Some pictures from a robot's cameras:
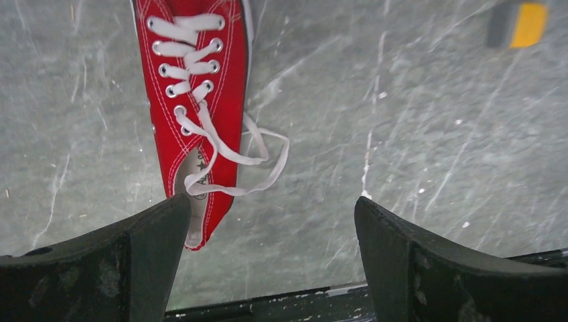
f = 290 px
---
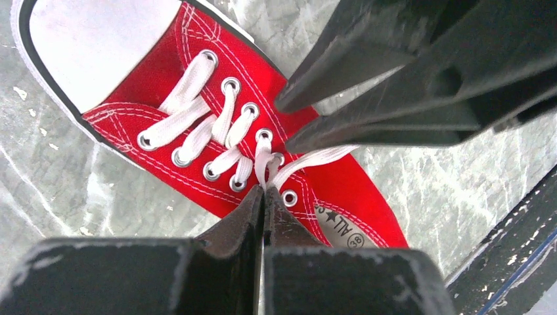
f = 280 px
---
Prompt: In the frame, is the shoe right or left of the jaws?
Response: left

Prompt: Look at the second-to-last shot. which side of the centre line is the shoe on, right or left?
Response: left

